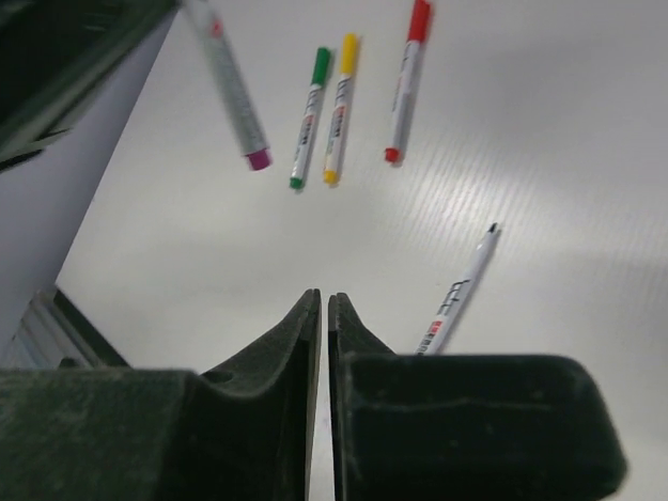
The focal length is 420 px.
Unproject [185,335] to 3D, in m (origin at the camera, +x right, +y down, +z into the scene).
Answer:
(-0.142, 0.082, 0.403)

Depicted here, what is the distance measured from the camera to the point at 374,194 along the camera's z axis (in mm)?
314

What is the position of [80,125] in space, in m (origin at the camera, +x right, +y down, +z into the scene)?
(-0.382, -0.189, 0.636)

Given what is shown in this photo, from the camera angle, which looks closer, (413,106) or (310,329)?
(310,329)

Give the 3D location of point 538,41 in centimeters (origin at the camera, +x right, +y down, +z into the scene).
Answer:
(13.4, -13.7, 26.9)

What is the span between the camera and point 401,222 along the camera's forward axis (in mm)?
294

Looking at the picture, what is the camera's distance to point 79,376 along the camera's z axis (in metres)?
0.034

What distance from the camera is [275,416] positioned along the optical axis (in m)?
0.053

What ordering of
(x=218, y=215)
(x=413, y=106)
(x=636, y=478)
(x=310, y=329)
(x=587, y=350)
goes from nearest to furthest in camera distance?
(x=636, y=478), (x=310, y=329), (x=587, y=350), (x=413, y=106), (x=218, y=215)

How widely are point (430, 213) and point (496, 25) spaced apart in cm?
14.4

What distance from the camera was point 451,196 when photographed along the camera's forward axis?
0.276 meters

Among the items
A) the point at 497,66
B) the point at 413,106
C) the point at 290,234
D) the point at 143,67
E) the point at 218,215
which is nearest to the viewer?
the point at 497,66

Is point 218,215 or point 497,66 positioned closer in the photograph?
point 497,66

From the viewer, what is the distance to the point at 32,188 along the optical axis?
616 millimetres

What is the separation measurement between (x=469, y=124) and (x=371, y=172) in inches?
3.13

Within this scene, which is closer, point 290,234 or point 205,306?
point 290,234

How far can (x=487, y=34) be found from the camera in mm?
294

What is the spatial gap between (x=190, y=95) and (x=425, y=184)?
1.241ft

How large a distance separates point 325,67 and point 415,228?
193 millimetres

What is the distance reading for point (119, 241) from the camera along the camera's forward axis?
54.1 centimetres

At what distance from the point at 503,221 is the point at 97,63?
0.217 m

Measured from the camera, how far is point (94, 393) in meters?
0.033
